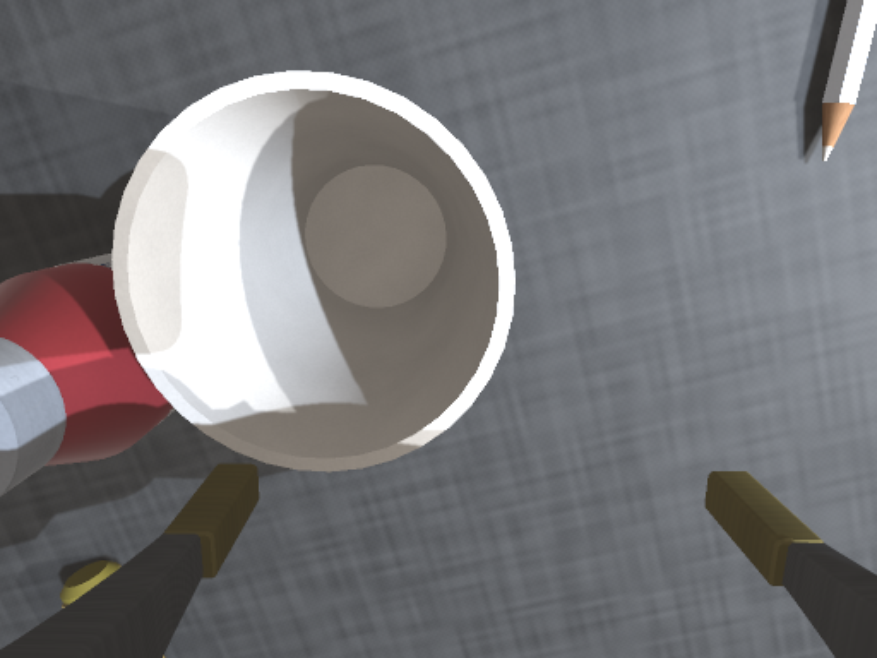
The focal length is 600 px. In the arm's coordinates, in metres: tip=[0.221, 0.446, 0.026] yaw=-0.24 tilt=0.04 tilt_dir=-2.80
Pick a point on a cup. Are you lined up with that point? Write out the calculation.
Cup: at (314, 271)
Going straight down, the gripper lands at: (470, 340)
Error right in the picture ≈ -0.055 m
Error up in the picture ≈ 0.025 m
Picture right, in the arm's axes = (cos(yaw), sin(yaw)) = (cos(-0.24), sin(-0.24)) = (0.971, -0.238)
Picture up, in the arm's axes = (-sin(yaw), cos(yaw)) = (0.238, 0.971)
Move = error right · picture right + error up · picture up = -0.055 · (0.971, -0.238) + 0.025 · (0.238, 0.971) = (-0.047, 0.037) m
Goal = tip + move = (0.221, 0.446) + (-0.047, 0.037) = (0.174, 0.483) m
Distance to move = √((-0.047)² + 0.037²) = 0.060 m
Lined up (within 0.02 m)? 0.060 ≥ 0.02, so no
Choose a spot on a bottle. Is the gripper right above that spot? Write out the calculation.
Bottle: at (69, 372)
Going straight down, the gripper lands at: (470, 340)
Error right in the picture ≈ -0.082 m
Error up in the picture ≈ 0.018 m (as if seen from straight overhead; perspective puts the point's pixel below the landing spot)
Picture right, in the arm's axes = (cos(yaw), sin(yaw)) = (cos(-0.24), sin(-0.24)) = (0.971, -0.238)
Picture up, in the arm's axes = (-sin(yaw), cos(yaw)) = (0.238, 0.971)
Move = error right · picture right + error up · picture up = -0.082 · (0.971, -0.238) + 0.018 · (0.238, 0.971) = (-0.075, 0.037) m
Goal = tip + move = (0.221, 0.446) + (-0.075, 0.037) = (0.146, 0.483) m
Distance to move = √((-0.075)² + 0.037²) = 0.084 m
Lined up (within 0.02 m)? 0.084 ≥ 0.02, so no
